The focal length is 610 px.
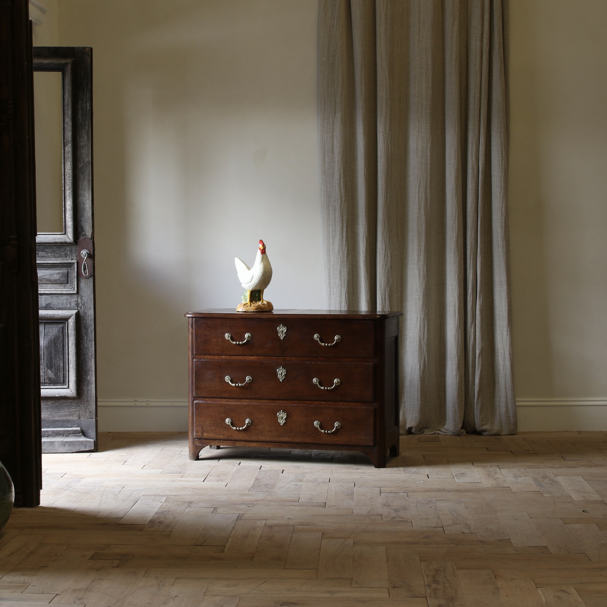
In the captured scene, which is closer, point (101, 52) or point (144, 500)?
point (144, 500)

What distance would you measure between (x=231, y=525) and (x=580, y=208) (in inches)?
102

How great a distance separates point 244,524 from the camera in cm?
210

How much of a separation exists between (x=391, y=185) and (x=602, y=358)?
1548mm

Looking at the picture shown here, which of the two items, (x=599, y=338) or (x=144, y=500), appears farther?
(x=599, y=338)

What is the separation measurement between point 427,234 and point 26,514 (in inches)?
93.0

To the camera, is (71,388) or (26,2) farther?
(71,388)

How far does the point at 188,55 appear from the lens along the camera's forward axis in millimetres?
3504

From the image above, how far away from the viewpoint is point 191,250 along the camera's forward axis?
3.55 m

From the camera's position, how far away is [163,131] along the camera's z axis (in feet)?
11.6

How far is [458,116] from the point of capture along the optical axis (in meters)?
3.32

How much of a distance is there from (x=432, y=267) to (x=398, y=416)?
34.8 inches

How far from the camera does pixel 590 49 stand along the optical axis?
3375mm

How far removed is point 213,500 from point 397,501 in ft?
2.34

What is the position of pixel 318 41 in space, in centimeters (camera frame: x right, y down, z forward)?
(9, -147, 341)

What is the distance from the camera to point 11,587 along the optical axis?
166 cm

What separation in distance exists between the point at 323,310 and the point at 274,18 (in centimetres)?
170

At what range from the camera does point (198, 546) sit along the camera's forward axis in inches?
75.6

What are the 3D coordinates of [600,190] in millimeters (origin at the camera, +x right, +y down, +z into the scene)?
(1668, -637, 3410)

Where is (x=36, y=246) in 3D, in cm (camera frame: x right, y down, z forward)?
(-142, -30, 323)

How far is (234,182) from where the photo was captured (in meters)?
3.53
